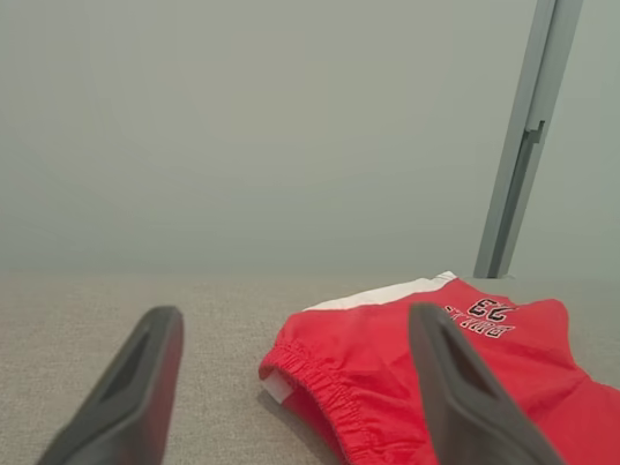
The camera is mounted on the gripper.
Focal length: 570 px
Could you estimate how far point (275, 233) is from the camera? Give it in centimeters.
Answer:
84.1
Using depth, how far is point (229, 383) from point (437, 112)? Give it in centimeters.
Answer:
59.5
Please tell me the depth of point (400, 440) as seen from the camera. Give it in centimeters.
Answer:
28.5
How far is point (229, 383) from where the picture was taken? Give it in centimeters.
Answer:
35.2
What's the camera's distance to point (146, 249)? Give it in centimeters.
Answer:
81.0
